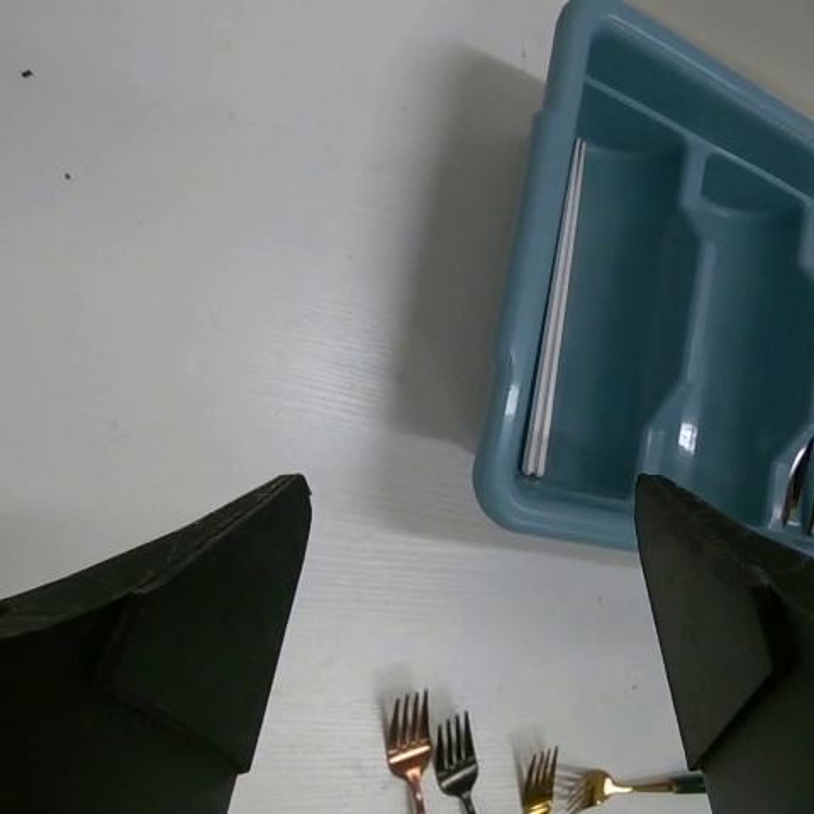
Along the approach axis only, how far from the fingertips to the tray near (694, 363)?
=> About 0.198 m along the axis.
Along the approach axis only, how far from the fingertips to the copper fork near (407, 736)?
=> About 0.018 m along the axis.
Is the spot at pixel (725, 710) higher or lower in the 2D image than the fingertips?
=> In the 2D image, the spot at pixel (725, 710) appears lower than the fingertips.
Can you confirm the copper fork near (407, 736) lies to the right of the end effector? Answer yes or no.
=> No
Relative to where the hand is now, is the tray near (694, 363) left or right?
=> Confirmed: right.
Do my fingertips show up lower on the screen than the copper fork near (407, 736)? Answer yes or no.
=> No.
